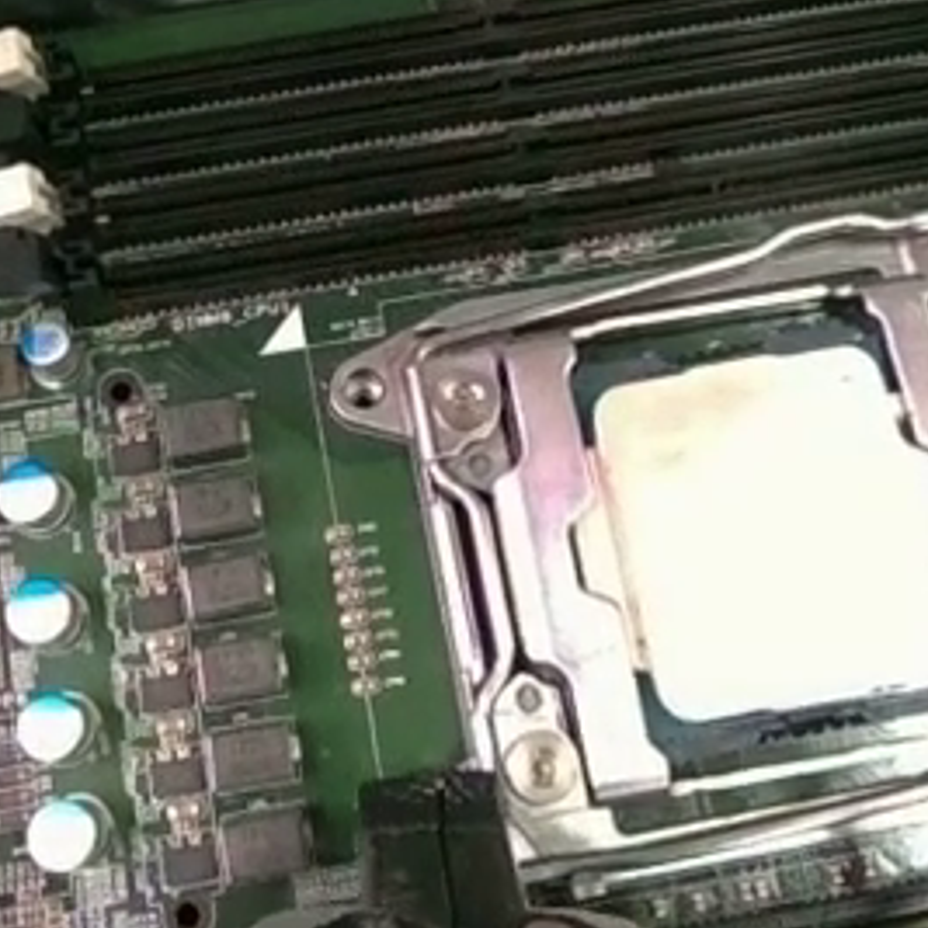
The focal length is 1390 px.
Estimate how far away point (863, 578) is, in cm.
17.0
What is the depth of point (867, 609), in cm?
16.9
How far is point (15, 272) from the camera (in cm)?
17.3
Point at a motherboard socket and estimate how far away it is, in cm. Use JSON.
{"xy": [766, 498], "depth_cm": 17.3}
